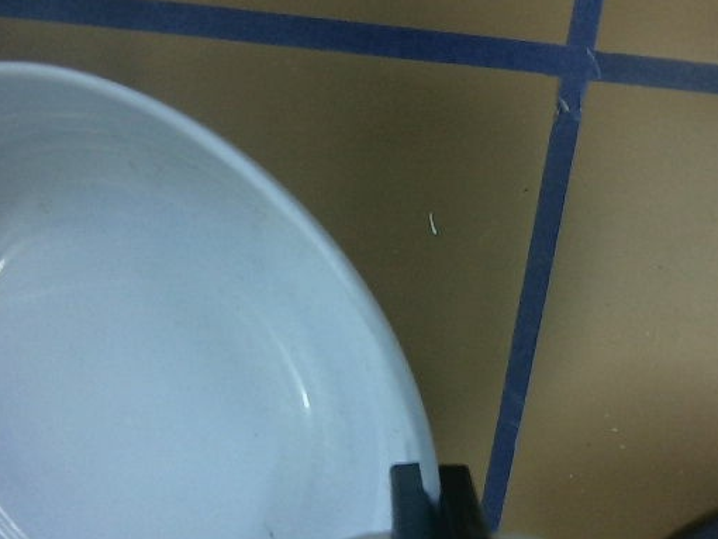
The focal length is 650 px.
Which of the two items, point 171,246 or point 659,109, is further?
point 659,109

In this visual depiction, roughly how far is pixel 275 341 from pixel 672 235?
6.33 inches

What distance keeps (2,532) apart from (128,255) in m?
0.10

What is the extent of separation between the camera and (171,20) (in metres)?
0.21

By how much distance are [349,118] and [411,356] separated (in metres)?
0.09

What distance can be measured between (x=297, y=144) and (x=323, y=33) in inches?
1.47

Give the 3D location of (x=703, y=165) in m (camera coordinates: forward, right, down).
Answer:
(0.233, 0.125, -0.038)

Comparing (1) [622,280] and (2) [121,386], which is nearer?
(2) [121,386]

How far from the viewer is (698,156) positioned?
23.2 centimetres

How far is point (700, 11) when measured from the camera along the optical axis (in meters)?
0.22

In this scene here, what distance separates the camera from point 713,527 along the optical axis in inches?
10.90

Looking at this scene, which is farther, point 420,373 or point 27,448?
point 420,373

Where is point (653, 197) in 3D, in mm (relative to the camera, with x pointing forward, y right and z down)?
(237, 108, -26)

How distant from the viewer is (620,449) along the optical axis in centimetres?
27.0

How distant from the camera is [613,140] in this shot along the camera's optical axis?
0.23 meters

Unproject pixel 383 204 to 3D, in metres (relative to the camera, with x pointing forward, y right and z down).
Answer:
(0.234, 0.009, -0.023)

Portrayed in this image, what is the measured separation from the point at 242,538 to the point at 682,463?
0.19m

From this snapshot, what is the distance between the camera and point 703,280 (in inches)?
9.75

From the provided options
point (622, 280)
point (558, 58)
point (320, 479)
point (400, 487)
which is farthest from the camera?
point (622, 280)

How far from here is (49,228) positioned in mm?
165

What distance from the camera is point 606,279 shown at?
0.25 meters

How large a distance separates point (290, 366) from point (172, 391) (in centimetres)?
3.3

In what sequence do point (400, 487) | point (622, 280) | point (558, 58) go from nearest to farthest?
1. point (400, 487)
2. point (558, 58)
3. point (622, 280)
